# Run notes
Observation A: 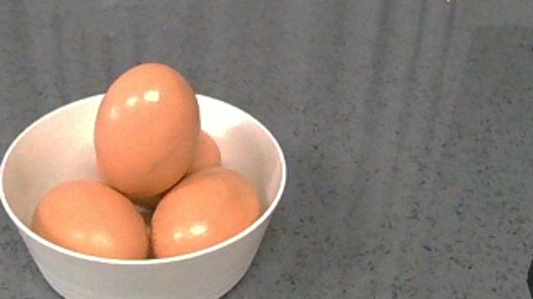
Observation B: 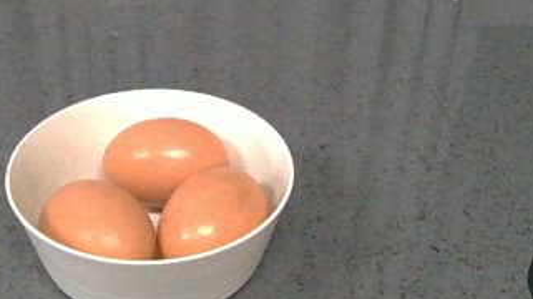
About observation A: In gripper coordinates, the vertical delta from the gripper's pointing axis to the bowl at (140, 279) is 10.4 cm down.
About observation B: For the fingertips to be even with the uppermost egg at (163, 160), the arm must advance 16.5 cm.
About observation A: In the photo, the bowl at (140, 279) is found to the left of the gripper.
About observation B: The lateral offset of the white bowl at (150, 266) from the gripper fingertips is 2.5 cm to the left.
